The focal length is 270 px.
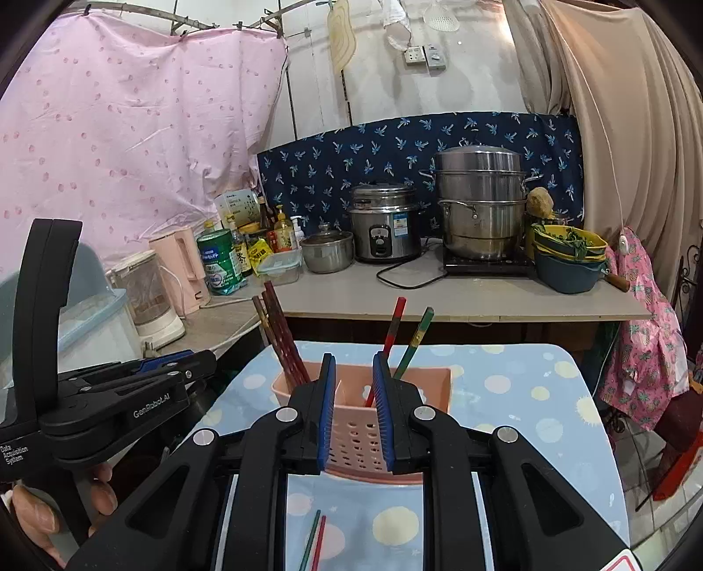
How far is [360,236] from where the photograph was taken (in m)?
0.90

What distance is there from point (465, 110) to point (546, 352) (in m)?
1.02

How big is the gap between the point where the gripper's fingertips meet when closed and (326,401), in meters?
0.04

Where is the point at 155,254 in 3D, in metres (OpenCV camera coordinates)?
(-0.504, -0.104, 0.556)

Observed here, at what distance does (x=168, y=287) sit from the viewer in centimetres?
61.1

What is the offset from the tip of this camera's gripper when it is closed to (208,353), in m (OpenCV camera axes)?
(-0.109, 0.007, 0.050)

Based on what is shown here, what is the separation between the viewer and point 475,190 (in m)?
0.63

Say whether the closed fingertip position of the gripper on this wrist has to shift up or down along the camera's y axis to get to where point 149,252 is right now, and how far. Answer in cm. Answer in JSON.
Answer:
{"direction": "up", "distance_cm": 14.3}

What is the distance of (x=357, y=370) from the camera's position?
11.65 inches

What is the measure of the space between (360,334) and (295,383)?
39.3cm

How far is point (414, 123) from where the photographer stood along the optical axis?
0.89 meters

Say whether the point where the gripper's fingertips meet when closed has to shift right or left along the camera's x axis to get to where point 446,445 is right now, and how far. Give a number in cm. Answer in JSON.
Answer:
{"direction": "right", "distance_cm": 2.4}

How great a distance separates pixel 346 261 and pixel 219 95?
88.6 centimetres

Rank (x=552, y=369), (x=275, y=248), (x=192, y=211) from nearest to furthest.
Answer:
(x=552, y=369)
(x=192, y=211)
(x=275, y=248)

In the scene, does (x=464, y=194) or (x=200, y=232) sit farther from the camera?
(x=200, y=232)

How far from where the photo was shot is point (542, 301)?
0.56m

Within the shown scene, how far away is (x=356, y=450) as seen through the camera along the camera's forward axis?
0.867 feet

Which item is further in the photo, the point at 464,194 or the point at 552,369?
the point at 464,194

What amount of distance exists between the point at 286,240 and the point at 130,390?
1037 mm

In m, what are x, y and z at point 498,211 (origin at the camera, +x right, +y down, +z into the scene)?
(0.390, -0.224, 0.632)

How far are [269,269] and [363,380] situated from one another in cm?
63.2

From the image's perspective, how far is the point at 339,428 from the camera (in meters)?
0.25

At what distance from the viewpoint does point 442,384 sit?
271 millimetres

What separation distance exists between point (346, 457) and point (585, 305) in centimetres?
65.6

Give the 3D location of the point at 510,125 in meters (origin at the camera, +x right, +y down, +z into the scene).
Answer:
(0.613, -0.661, 0.776)

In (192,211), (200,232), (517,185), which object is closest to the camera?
(517,185)

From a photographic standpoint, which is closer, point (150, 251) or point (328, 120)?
point (150, 251)
